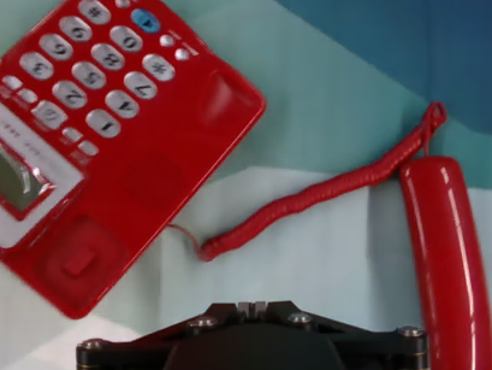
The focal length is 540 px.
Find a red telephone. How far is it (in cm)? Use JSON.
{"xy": [84, 139], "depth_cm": 37.0}
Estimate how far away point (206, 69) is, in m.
0.40
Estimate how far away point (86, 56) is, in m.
0.38
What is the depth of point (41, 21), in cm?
38.3
